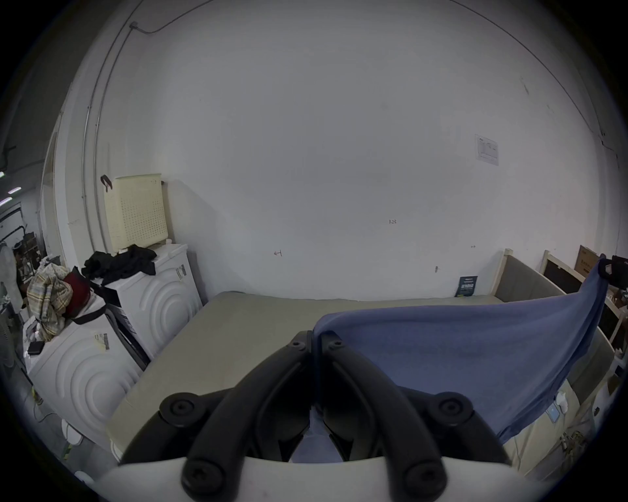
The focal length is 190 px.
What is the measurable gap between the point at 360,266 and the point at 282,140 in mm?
820

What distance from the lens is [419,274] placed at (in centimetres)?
102.6

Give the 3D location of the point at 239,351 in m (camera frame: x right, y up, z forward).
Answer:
(-0.321, -0.430, 0.687)

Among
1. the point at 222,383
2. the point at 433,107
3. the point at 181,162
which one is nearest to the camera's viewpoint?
the point at 222,383

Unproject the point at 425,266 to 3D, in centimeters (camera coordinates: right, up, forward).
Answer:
(67.8, -8.7, 100.3)

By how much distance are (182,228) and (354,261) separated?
3.881 ft

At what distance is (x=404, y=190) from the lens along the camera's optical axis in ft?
2.878

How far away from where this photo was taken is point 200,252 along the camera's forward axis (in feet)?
3.759

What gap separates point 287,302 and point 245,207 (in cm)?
60.4

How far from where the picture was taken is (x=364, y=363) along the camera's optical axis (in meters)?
0.070

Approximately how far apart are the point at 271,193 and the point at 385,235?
0.666m

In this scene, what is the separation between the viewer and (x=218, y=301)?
3.376 ft

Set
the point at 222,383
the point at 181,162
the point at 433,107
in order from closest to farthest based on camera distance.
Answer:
the point at 222,383 < the point at 433,107 < the point at 181,162

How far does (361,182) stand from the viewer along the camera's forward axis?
89.3cm

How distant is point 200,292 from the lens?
50.16 inches

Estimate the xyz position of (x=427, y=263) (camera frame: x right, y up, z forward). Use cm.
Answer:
(69.1, -7.3, 99.7)

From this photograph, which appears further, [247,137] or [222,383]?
[247,137]

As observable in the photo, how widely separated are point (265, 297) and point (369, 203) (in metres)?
0.816

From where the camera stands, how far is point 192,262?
118.5 centimetres

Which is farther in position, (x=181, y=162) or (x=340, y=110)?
(x=181, y=162)

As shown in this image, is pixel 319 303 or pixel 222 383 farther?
pixel 319 303

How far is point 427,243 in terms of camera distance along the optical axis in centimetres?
95.5

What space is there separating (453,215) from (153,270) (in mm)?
1669
